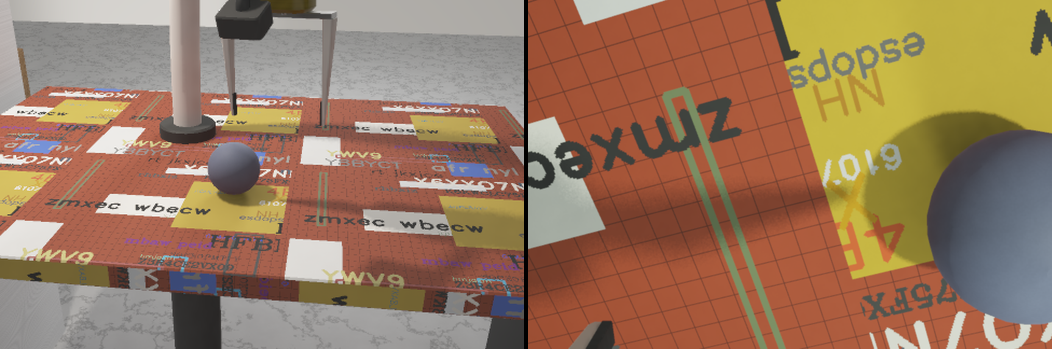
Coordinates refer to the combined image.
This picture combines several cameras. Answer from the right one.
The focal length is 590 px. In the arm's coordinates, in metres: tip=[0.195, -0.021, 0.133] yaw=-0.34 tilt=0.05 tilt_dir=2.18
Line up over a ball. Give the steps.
Ball: at (1029, 226)
Spot straight below the gripper: (854, 171)
Offset right in the image ≈ 0.051 m
Offset up in the image ≈ 0.008 m (as if seen from straight overhead; perspective puts the point's pixel below the landing spot)
Image right, in the arm's axes = (cos(yaw), sin(yaw)) = (cos(-0.34), sin(-0.34)) = (0.943, -0.333)
Image up, in the arm's axes = (-sin(yaw), cos(yaw)) = (0.333, 0.943)
Move = offset right · image right + offset up · image up = 0.051 · (0.943, -0.333) + 0.008 · (0.333, 0.943) = (0.051, -0.009) m
Goal = tip + move = (0.195, -0.021) + (0.051, -0.009) = (0.246, -0.030) m
Distance to move = √(0.051² + (-0.009)²) = 0.052 m
Lined up to begin with (within 0.02 m)? 0.052 ≥ 0.02, so no
